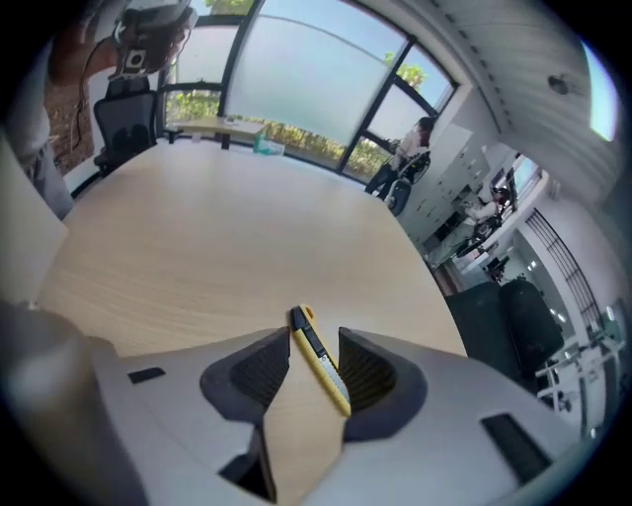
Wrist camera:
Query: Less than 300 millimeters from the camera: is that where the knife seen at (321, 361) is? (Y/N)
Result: Y
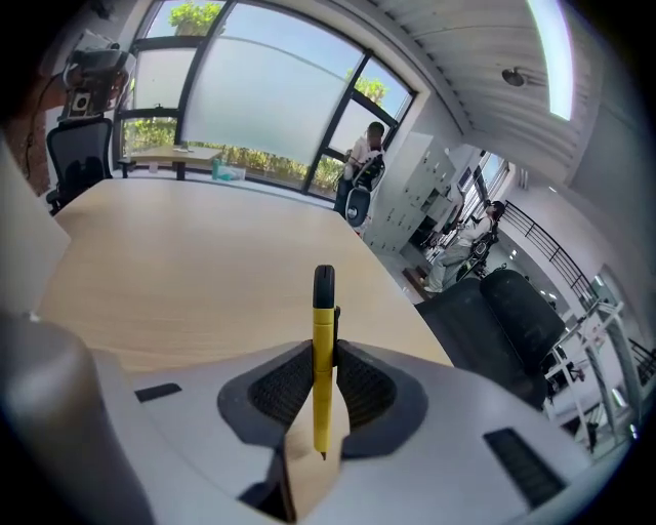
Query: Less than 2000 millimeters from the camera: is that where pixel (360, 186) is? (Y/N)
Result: Y
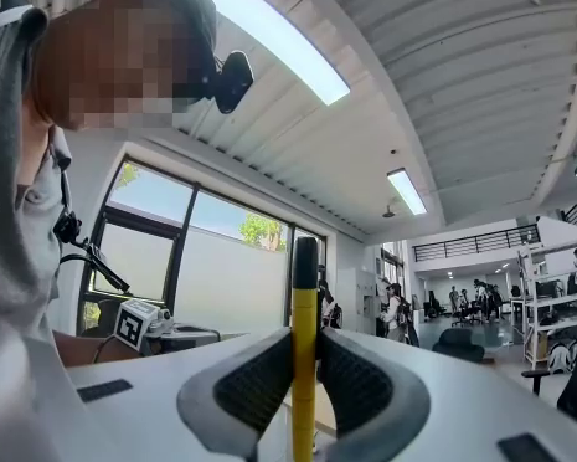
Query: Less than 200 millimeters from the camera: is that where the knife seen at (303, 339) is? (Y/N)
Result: Y
